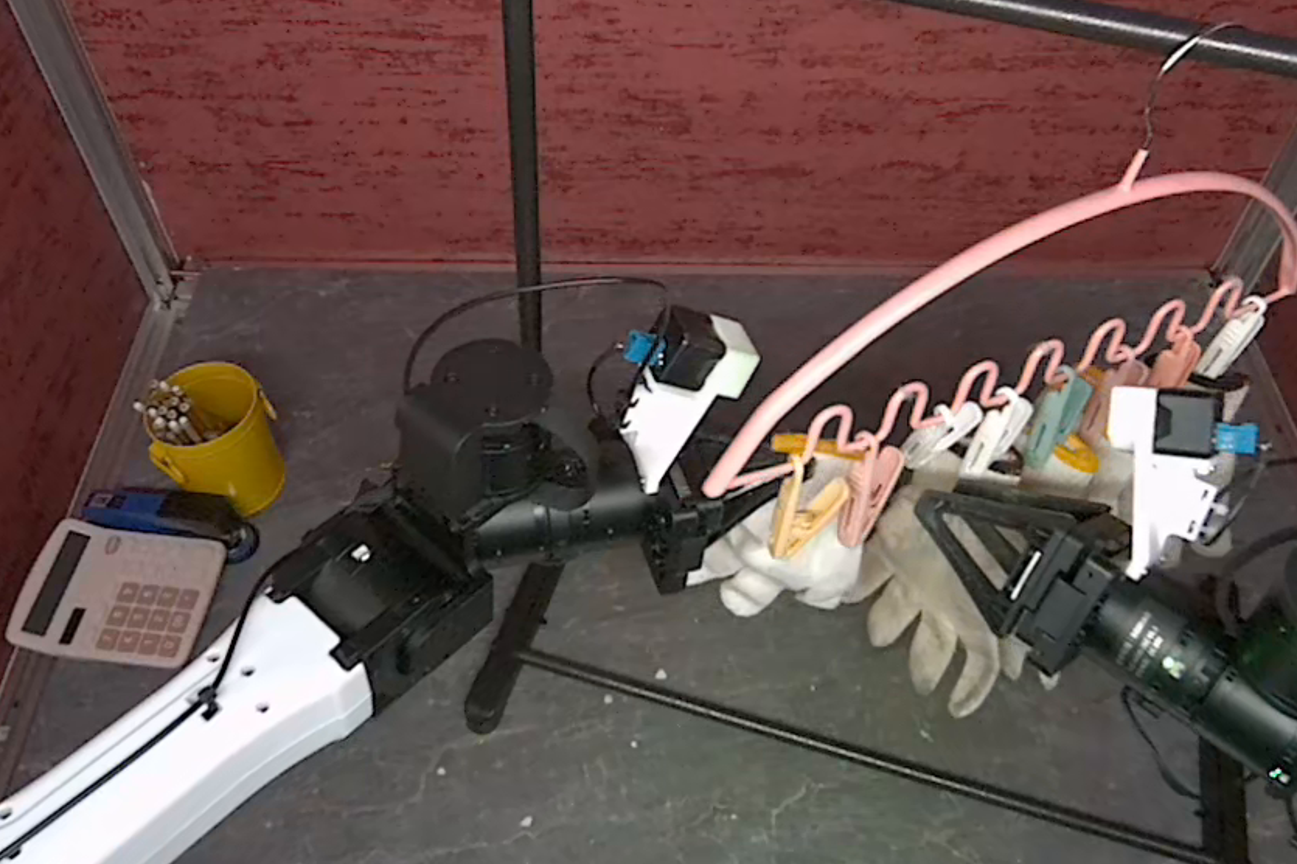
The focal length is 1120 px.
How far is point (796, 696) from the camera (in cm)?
92.9
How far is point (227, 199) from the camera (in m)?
1.194
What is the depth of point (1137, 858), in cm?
84.6
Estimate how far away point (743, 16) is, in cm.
101.4
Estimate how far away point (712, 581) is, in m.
0.746
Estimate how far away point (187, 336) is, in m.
1.189
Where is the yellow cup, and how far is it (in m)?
(216, 432), 0.948 m
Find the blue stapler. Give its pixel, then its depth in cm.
(204, 518), 97.5 cm
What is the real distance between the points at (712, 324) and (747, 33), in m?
0.554
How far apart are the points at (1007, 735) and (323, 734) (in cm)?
61.2
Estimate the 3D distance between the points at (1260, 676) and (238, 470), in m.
0.789
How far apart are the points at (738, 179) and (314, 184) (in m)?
0.445
